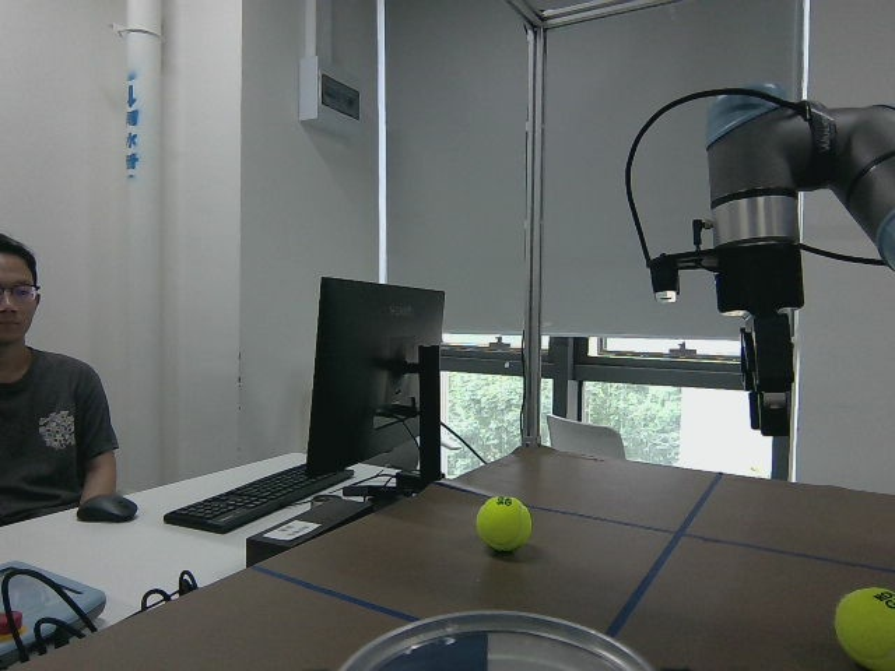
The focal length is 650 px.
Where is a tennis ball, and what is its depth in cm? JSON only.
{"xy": [505, 517], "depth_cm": 78.9}
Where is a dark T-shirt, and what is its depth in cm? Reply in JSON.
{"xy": [53, 411], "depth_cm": 159.4}
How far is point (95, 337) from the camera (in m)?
2.50
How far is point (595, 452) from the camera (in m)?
2.05
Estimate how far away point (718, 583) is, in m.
0.72
